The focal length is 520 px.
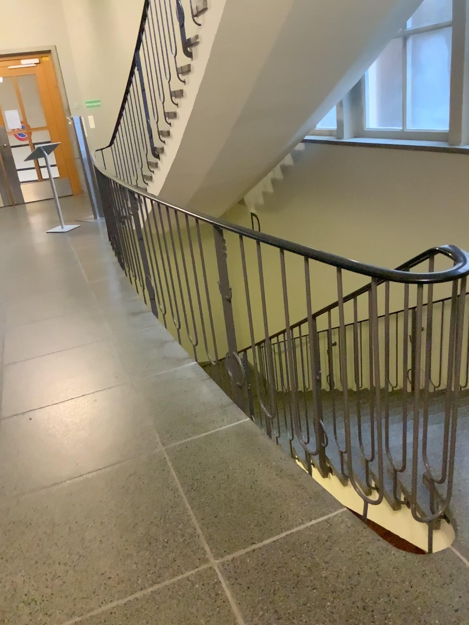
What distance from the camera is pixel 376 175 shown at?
4.90 meters

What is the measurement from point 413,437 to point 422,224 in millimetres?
3204

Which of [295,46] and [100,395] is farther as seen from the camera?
[295,46]

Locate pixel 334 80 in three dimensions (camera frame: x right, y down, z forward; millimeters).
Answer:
(825, -1834, 4219)

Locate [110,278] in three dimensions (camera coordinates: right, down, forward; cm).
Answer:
(-110, -24, 462)

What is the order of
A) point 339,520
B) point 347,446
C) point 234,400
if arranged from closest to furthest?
point 339,520 < point 347,446 < point 234,400

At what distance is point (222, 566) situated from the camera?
1647mm

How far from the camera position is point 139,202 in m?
3.49

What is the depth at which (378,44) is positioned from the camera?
3828 millimetres

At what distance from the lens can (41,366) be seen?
3.15 meters

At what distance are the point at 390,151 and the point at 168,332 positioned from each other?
8.82 feet

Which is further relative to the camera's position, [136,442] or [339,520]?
[136,442]

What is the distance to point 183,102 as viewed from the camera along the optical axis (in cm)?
433

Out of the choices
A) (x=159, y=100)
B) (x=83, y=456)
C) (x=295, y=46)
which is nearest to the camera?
(x=83, y=456)

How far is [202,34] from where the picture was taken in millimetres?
3588

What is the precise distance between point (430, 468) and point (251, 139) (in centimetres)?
362

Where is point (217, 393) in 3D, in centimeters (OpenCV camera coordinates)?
(-8, 45, 265)

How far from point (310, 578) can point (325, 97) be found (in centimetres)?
395

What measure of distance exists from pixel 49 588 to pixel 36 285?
3.45m

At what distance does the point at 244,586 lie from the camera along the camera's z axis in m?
1.58

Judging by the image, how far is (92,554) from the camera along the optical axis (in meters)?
1.76

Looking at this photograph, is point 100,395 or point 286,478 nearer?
point 286,478

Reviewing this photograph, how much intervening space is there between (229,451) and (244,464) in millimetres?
105
